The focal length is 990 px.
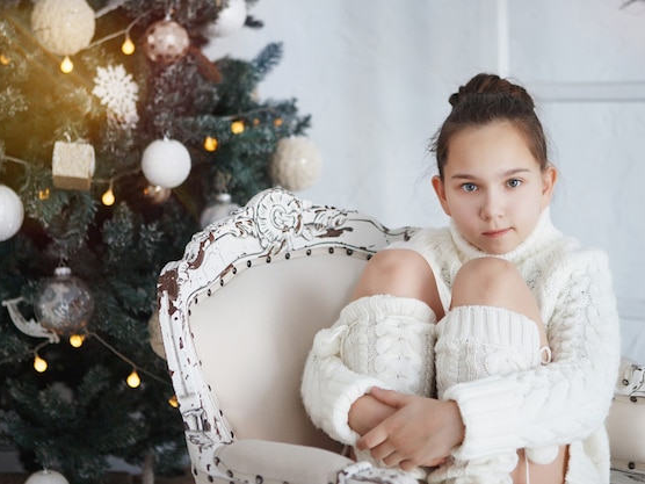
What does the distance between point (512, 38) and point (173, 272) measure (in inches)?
71.0

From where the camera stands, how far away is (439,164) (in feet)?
5.61

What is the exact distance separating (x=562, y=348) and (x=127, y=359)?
1.26 meters

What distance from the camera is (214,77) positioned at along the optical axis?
92.4 inches

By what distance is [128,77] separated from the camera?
2.26m

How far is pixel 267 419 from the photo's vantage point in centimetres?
164

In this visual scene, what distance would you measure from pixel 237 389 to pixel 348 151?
5.59 feet

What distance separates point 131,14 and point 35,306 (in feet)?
2.33

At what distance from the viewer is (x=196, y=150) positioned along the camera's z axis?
2.39 metres

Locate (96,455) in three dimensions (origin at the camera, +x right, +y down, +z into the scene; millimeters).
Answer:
(-567, 537, 2496)

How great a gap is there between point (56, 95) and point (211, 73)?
1.18 ft

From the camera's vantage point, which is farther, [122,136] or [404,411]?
[122,136]

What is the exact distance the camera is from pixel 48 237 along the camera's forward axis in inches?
97.6

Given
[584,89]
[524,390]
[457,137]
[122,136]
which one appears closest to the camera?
[524,390]

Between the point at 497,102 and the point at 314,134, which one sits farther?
the point at 314,134

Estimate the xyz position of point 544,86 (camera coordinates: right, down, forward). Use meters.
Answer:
(0.67, -0.47, 2.98)

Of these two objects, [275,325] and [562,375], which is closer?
[562,375]

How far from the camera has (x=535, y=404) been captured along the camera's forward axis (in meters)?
1.38

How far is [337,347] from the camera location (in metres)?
1.57

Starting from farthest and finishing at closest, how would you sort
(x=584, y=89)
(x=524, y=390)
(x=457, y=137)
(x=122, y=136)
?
1. (x=584, y=89)
2. (x=122, y=136)
3. (x=457, y=137)
4. (x=524, y=390)

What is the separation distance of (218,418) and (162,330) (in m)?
0.17

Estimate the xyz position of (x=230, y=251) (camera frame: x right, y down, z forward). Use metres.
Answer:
(-0.16, 0.02, 1.71)

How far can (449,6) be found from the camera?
10.4ft
